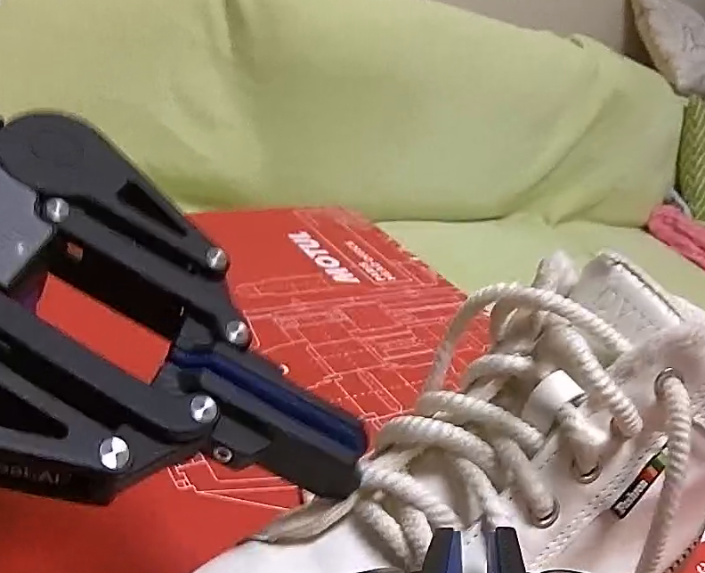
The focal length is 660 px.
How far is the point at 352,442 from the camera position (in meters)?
0.179

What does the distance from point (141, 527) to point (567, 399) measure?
18.2 centimetres

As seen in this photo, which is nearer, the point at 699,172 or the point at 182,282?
the point at 182,282

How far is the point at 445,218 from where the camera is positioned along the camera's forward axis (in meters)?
1.441

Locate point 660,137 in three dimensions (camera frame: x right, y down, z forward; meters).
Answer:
(0.836, -0.443, 1.683)

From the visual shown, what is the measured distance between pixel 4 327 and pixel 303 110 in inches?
41.61

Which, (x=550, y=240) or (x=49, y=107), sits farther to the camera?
(x=550, y=240)

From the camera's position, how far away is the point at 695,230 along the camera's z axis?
5.471ft

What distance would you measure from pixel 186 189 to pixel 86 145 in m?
0.937

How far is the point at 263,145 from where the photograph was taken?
1144 millimetres

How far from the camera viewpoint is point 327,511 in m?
0.183

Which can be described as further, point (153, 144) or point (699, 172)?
point (699, 172)

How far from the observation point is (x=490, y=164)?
143.1 cm

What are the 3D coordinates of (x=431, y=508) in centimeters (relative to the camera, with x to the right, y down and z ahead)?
(2.1, 6.1, 17.4)

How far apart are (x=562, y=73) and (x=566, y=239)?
15.76 inches

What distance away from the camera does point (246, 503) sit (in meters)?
0.276

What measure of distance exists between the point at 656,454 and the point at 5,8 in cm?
101.0

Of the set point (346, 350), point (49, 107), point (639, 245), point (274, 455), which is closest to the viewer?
point (274, 455)

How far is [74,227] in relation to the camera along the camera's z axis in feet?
0.561

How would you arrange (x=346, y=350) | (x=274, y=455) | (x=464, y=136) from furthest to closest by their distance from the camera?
(x=464, y=136)
(x=346, y=350)
(x=274, y=455)

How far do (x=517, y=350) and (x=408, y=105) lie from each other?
1.126 m

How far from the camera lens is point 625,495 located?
0.171 m

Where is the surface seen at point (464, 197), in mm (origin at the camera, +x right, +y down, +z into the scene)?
(240, -198, 1439)
